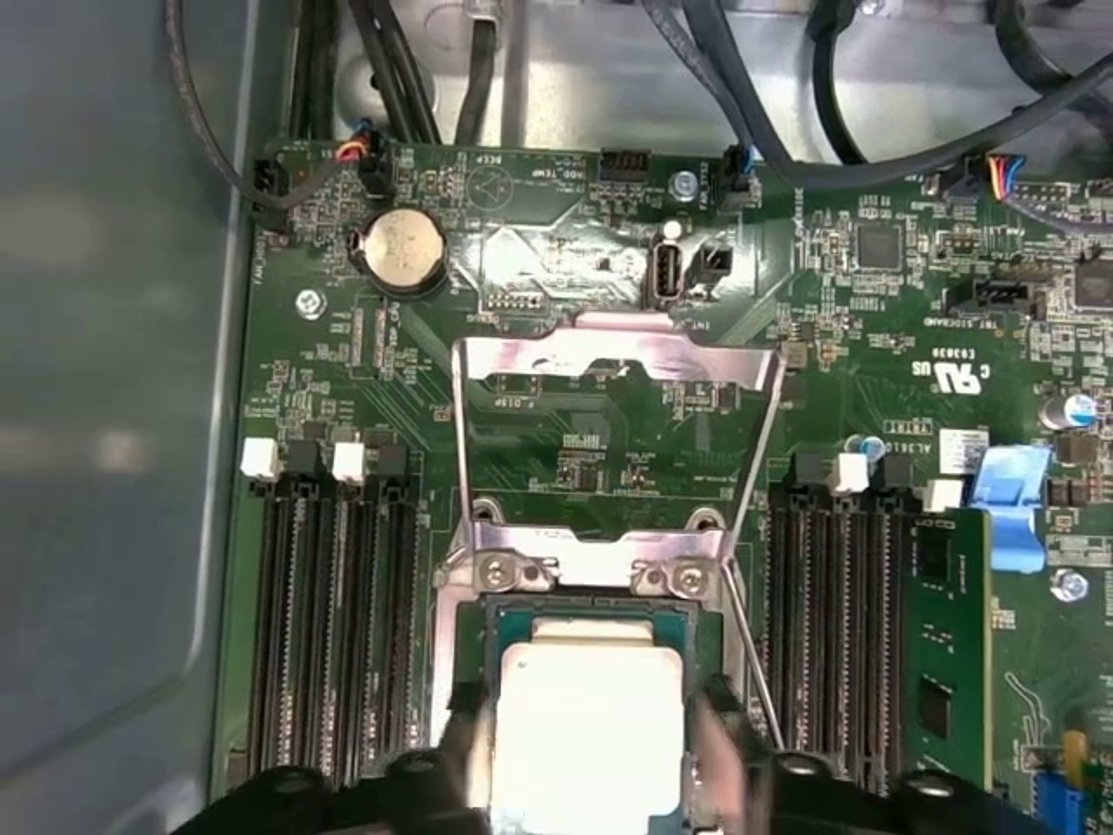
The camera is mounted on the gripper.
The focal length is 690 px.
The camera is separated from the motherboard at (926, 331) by 18cm.
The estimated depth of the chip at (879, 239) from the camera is 18cm.
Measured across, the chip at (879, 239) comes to 1cm.
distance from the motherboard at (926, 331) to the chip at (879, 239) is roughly 3cm
